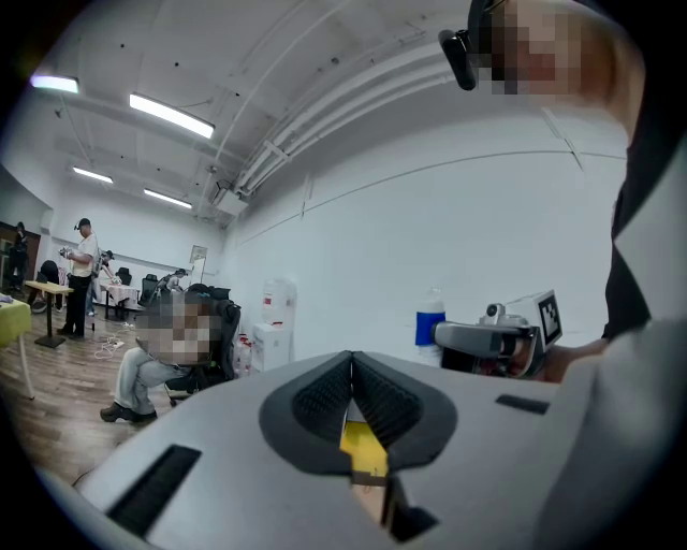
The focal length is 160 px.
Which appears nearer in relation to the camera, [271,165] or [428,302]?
[428,302]

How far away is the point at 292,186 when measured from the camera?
87.12 inches

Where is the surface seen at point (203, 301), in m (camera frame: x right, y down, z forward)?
(-1.142, 0.223, 1.059)

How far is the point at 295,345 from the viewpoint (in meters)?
1.49

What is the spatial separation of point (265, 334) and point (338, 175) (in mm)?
1777

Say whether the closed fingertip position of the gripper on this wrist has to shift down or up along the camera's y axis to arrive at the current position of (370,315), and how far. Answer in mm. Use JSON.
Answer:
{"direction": "down", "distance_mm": 234}

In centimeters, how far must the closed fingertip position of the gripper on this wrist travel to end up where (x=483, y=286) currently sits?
96.1

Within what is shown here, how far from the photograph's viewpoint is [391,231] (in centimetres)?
111.8

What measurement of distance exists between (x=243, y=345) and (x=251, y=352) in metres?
0.52

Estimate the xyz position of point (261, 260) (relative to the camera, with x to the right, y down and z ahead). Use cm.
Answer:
(-126.2, -20.4, 230.0)

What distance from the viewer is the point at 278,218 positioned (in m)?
2.23

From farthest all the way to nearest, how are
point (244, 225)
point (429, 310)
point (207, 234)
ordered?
point (207, 234)
point (244, 225)
point (429, 310)

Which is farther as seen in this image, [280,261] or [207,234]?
[207,234]

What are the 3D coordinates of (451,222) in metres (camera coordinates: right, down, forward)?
(0.664, -0.317, 0.875)

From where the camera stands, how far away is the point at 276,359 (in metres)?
1.38

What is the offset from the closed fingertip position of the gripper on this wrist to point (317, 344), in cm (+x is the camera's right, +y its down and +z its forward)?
(-24.4, 55.9, 121.8)

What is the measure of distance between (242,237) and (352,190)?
295.9cm

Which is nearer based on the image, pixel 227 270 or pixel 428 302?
pixel 428 302

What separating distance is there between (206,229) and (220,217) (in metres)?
0.71

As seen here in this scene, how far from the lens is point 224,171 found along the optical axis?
2403 mm

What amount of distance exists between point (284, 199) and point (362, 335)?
2214mm

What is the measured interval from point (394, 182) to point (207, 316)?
1866 mm

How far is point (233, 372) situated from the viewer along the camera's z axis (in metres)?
1.15

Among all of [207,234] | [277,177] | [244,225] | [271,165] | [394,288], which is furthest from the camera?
[207,234]

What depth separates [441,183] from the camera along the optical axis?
94.4 centimetres

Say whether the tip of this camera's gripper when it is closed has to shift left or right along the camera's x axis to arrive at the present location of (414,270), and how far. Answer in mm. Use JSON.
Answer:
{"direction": "right", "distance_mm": 435}

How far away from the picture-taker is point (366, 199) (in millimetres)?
1306
